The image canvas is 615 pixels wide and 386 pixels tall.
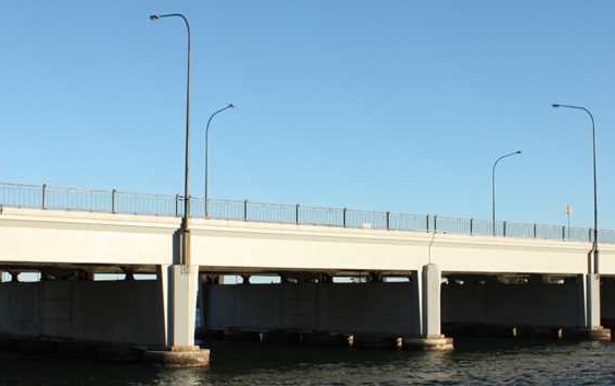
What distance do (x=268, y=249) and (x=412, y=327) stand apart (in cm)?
1277

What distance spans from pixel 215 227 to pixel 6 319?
1947 cm

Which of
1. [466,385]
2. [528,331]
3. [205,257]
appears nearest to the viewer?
[466,385]

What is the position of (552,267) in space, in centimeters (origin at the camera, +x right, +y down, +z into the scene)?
(1781, 541, 6684)

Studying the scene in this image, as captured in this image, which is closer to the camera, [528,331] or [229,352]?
[229,352]

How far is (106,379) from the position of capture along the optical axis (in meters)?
38.8

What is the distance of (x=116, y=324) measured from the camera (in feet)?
154

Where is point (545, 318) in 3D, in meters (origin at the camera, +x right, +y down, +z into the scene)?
(18.58, 9.81, 71.54)

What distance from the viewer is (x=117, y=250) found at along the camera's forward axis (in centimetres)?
4153

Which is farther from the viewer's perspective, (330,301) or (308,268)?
(330,301)

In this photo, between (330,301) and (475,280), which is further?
(475,280)

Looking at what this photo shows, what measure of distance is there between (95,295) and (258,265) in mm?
8935

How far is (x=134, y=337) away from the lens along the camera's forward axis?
4521cm

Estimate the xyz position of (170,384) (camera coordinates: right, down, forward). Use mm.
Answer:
(-5456, 7643, 36762)

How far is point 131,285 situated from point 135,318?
5.39ft

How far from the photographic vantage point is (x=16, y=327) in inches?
2200

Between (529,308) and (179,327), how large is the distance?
1507 inches

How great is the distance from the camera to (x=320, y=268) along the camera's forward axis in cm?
5153

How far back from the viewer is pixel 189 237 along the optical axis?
43507 millimetres

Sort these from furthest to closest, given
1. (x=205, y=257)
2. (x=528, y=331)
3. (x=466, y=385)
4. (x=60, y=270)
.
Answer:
(x=528, y=331)
(x=60, y=270)
(x=205, y=257)
(x=466, y=385)

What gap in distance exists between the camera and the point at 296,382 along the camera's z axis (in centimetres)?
3921

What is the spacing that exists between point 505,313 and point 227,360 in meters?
31.9

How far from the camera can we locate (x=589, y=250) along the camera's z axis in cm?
7013
